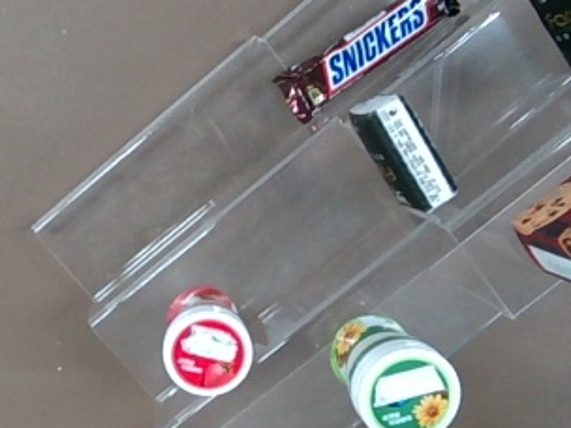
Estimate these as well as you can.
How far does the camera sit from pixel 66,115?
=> I'd estimate 22 inches.
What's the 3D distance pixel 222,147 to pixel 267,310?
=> roughly 5 inches
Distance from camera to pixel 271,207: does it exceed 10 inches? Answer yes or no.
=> yes
